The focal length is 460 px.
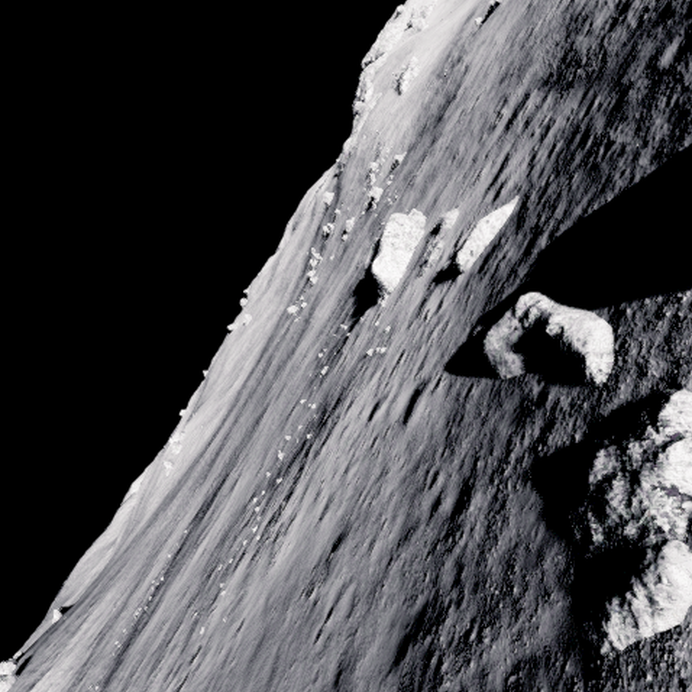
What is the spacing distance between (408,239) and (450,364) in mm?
14512

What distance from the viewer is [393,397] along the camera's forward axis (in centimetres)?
1652

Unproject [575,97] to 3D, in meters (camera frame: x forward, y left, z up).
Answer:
(15.78, -8.48, 9.15)

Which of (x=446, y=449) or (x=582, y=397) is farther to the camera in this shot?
(x=446, y=449)

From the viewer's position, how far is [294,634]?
13384 millimetres

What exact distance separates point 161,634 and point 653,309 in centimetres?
3153

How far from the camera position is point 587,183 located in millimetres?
11368

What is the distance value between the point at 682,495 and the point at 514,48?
37.3m

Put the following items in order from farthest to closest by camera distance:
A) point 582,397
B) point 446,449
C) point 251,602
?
1. point 251,602
2. point 446,449
3. point 582,397

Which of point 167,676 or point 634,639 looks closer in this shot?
point 634,639

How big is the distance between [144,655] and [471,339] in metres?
29.0

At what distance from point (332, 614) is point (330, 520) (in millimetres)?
3677

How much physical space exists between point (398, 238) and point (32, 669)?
75.1m

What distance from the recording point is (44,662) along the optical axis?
6430 cm

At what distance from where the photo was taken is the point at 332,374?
90.9 feet

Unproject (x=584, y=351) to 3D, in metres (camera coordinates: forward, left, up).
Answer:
(7.58, -4.07, -0.07)

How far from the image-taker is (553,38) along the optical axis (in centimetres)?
2423

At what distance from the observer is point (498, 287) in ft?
43.5

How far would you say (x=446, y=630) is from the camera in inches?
306

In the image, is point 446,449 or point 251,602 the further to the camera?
point 251,602

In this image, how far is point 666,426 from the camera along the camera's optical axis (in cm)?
540

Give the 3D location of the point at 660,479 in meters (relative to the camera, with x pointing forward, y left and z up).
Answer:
(5.11, -3.60, -1.51)

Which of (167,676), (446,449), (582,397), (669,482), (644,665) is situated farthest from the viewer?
(167,676)
